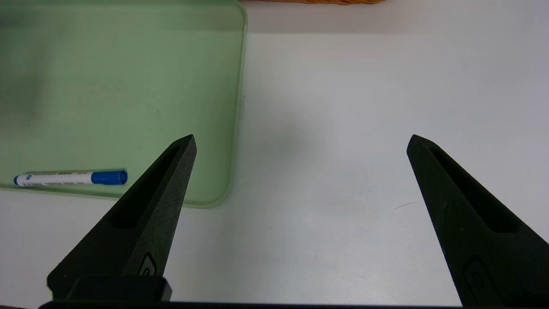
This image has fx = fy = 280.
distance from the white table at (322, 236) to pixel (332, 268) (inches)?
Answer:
1.4 inches
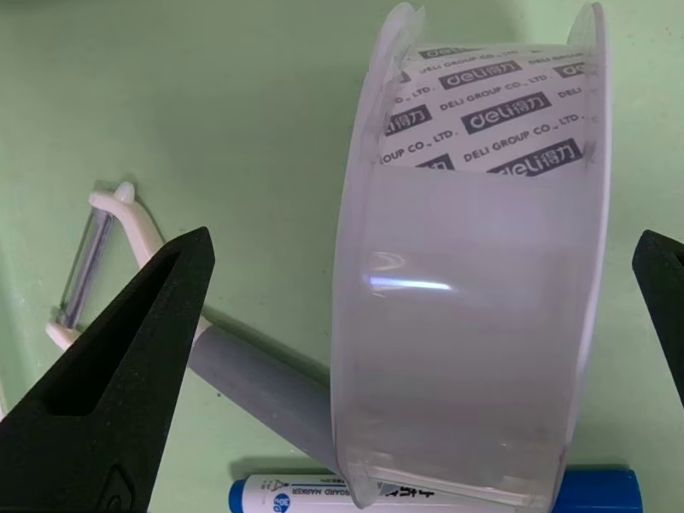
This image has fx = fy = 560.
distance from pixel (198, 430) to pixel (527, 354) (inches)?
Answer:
6.9 inches
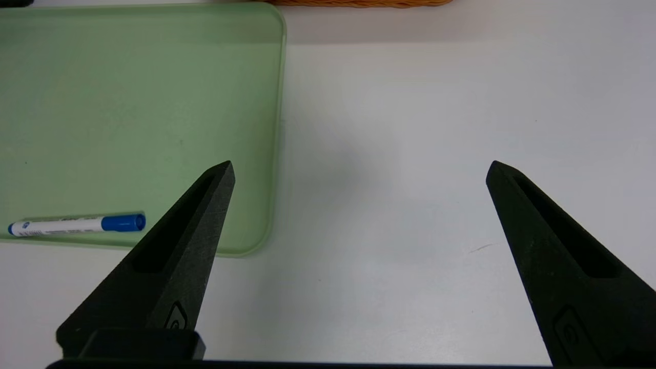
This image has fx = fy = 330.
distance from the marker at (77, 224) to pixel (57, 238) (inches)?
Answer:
1.3 inches
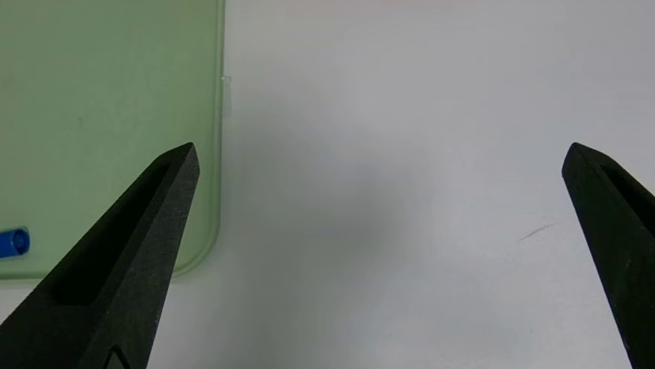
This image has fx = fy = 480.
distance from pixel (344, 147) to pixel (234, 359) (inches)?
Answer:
6.0 inches
